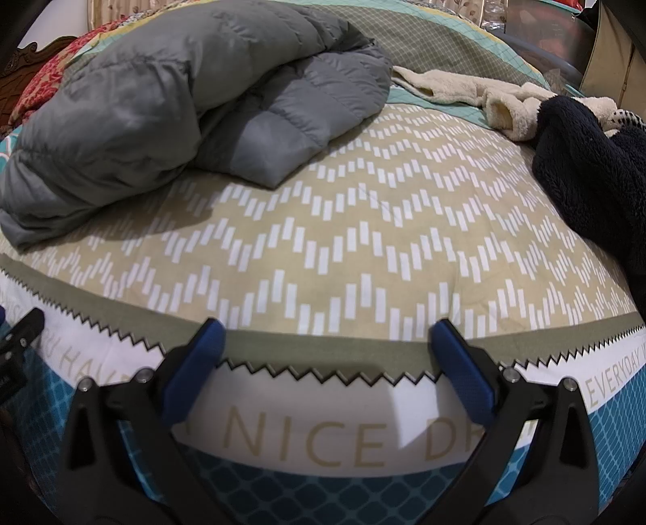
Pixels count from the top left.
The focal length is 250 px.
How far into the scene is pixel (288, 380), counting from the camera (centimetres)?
8.8 centimeters.
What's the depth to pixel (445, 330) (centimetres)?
9.2 centimeters.
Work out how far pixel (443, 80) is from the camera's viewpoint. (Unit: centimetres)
29.3 centimeters.
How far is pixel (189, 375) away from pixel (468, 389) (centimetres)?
9.7 centimeters.
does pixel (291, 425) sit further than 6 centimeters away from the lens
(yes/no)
Yes.
